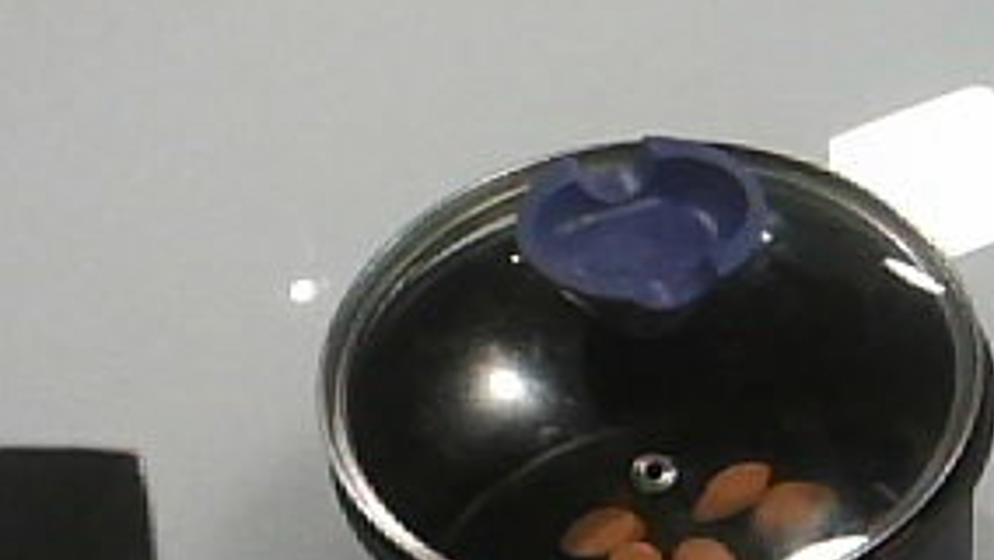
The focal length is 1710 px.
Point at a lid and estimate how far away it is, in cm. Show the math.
Pixel: (649, 376)
Edge pixels: (323, 378), (981, 378)
Size in the image = 981 - 323 = 658 px
Physical size ≈ 16.5 cm
Distance from the camera = focal length × physical size / size in the image = 1710 × 16.5 / 658 = 42.9 cm
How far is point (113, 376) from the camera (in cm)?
58.9
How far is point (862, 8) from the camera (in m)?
0.75
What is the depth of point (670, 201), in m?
0.42
